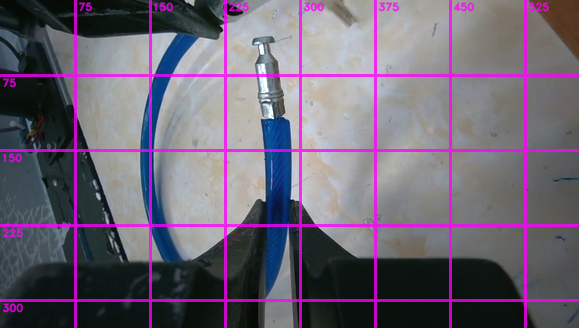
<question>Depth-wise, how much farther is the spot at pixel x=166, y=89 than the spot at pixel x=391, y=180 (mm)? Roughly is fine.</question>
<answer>112 millimeters.</answer>
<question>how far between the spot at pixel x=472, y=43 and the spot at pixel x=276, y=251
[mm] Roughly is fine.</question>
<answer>151 millimeters.</answer>
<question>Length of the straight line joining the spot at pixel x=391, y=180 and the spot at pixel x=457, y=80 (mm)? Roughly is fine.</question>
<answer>65 millimeters.</answer>
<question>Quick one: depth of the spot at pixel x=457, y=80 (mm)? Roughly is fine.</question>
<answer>160 millimeters.</answer>
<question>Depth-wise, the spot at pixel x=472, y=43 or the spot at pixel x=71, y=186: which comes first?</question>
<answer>The spot at pixel x=472, y=43.</answer>
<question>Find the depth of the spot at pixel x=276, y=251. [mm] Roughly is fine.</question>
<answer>148 millimeters.</answer>
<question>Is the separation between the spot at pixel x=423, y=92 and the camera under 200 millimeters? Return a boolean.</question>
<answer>True</answer>
